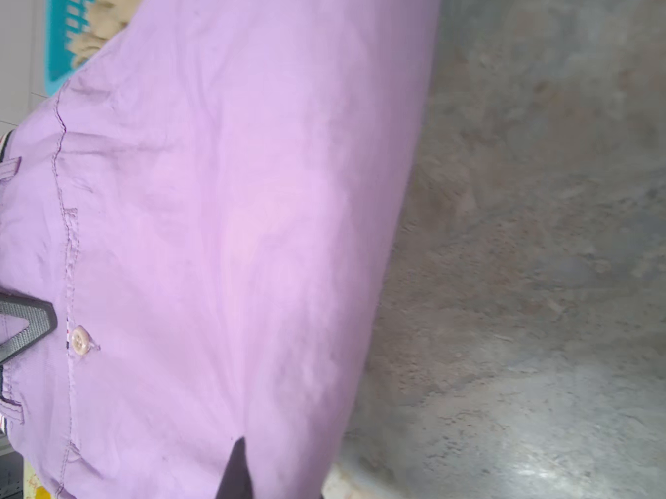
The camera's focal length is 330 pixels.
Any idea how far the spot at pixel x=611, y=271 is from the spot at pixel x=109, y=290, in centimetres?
23.0 centimetres.
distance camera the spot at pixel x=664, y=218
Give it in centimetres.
15.4 centimetres.
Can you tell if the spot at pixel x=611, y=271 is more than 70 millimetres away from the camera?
Yes.
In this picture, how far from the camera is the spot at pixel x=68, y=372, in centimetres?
17.1 centimetres.
